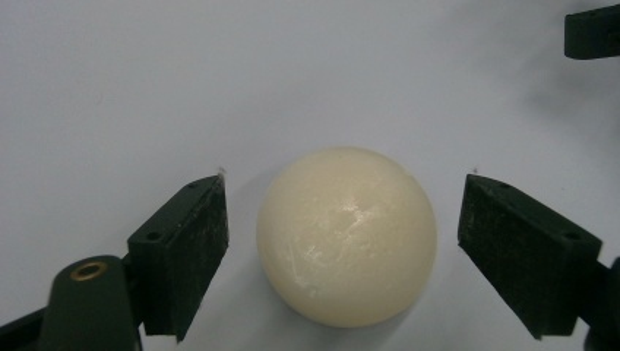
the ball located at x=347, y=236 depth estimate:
0.11 metres
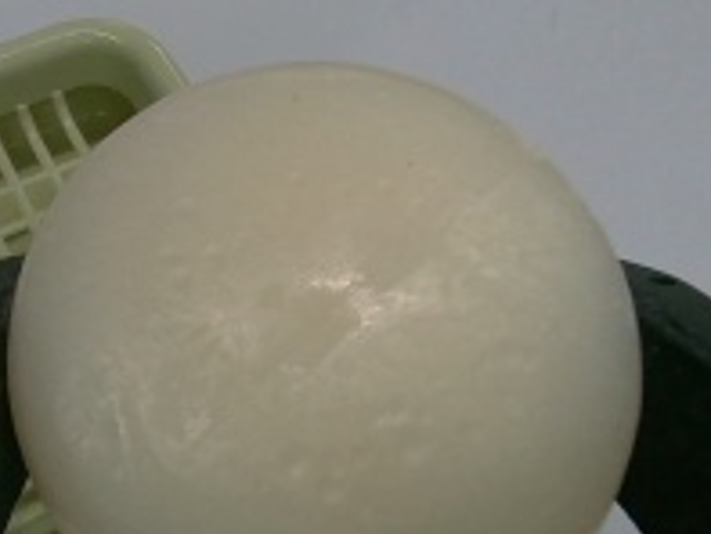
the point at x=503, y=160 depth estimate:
0.08 metres
